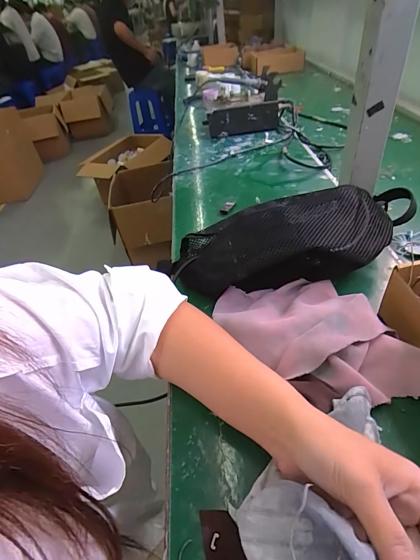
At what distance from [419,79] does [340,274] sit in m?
0.665

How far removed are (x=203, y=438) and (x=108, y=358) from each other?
0.109 meters

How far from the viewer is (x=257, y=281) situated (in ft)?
1.246

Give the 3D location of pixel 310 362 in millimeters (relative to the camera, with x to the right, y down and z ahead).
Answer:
(88, 72, 282)

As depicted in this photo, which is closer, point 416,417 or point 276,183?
point 416,417

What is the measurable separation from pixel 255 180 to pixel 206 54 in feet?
4.777

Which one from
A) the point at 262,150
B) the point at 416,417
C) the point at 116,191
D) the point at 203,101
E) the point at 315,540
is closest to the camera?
the point at 315,540

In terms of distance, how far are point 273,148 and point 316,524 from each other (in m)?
0.726

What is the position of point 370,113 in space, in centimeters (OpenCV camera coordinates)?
(19.9, -20.7, 40.1)

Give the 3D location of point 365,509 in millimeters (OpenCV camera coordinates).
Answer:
(82, 122, 171)

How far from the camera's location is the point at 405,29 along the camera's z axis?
34.2 cm

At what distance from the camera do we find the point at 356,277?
1.339 ft

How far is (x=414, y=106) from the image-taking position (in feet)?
2.735

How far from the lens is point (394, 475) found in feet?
0.627

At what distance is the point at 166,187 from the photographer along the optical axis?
129.2 centimetres

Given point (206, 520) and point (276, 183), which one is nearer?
point (206, 520)

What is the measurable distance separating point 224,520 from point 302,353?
14.1 cm

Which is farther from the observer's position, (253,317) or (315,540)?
(253,317)

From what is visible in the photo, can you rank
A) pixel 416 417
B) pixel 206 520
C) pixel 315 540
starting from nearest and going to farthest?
1. pixel 315 540
2. pixel 206 520
3. pixel 416 417

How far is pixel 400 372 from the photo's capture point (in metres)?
0.285

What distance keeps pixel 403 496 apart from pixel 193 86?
155.2 cm

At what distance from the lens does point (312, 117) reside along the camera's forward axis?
942mm

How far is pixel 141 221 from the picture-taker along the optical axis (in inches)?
56.26
